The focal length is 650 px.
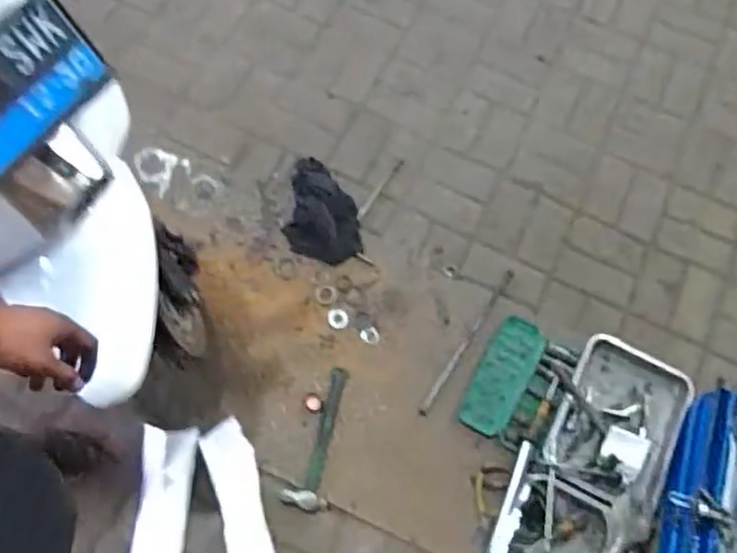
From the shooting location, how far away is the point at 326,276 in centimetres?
164.7

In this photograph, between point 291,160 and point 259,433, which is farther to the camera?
point 291,160

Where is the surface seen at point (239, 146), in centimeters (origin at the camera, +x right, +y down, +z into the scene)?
(-33.8, -34.0, 168.8)

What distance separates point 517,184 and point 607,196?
0.27 metres

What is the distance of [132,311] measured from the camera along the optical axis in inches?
40.28

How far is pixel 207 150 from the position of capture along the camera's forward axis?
167.0 cm

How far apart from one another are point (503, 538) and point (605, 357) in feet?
1.62

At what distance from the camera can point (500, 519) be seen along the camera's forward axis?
4.592 feet

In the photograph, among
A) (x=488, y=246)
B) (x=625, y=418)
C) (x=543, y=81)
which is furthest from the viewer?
(x=543, y=81)

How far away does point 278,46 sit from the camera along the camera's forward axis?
1.94 m

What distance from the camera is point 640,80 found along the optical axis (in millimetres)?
1945

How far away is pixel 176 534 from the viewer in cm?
131.9

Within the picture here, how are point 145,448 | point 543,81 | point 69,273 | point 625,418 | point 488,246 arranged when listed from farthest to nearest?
point 543,81 > point 488,246 > point 625,418 > point 145,448 > point 69,273

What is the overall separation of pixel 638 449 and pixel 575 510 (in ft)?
0.66

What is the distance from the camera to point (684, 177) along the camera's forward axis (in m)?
1.86

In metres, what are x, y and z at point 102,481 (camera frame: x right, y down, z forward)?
(-0.557, 0.429, 1.354)

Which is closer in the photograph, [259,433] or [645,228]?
[259,433]

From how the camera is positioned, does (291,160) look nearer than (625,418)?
No

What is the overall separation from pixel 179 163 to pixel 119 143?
637mm

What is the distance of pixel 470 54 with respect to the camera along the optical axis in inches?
74.92

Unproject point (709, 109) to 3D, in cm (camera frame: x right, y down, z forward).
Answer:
(101.3, -49.6, 191.9)

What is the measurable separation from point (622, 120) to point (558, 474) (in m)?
1.07

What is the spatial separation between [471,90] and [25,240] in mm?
1313
